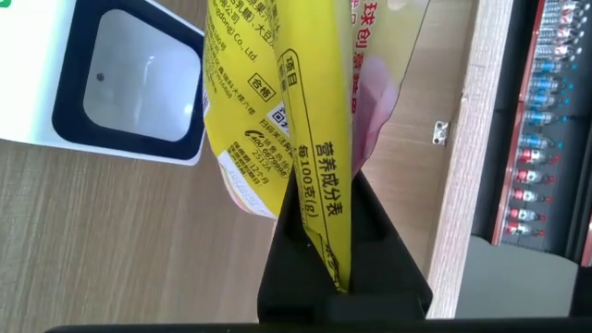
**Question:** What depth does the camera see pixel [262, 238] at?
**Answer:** That's 15.8 in.

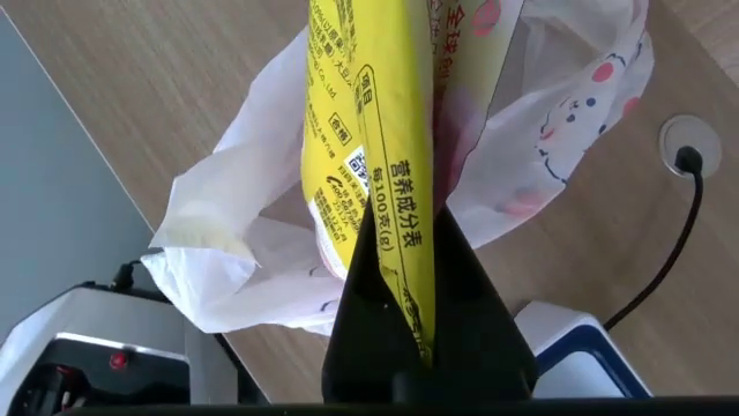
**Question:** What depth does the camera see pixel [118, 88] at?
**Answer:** That's 10.0 in.

